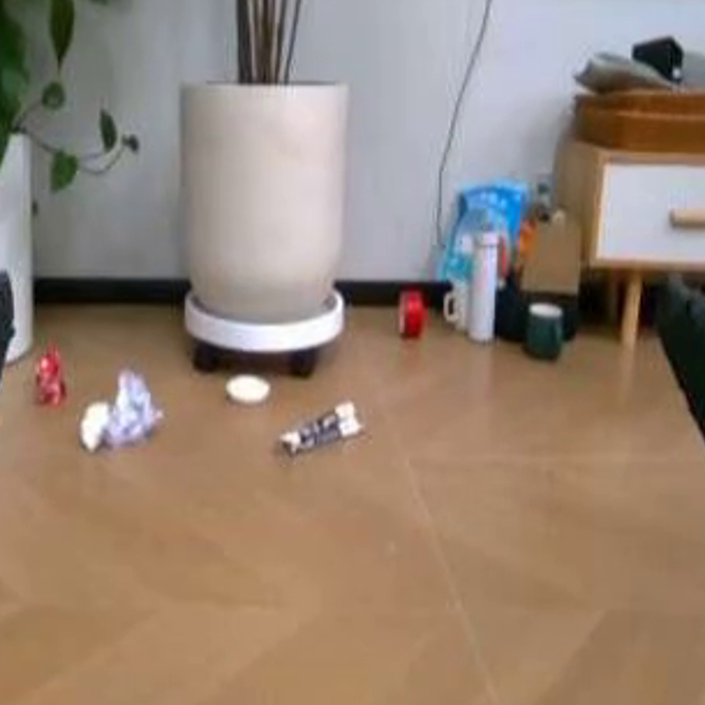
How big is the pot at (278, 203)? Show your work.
Physical span ≈ 36.6 cm
Opposite edges: (184, 202), (343, 205)
Span in the image = sqrt((343 - 184)^2 + (205 - 202)^2) = 159 px
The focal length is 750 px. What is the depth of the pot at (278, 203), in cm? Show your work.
Depth = focal length * physical span / span in the image = 750 * 36.6 / 159 = 172.6 cm
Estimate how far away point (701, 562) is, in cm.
112.7
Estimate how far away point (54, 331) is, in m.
1.965
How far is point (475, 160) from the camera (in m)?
2.146
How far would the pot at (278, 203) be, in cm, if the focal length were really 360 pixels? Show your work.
Depth = focal length * physical span / span in the image = 360 * 36.6 / 159 = 82.9 cm
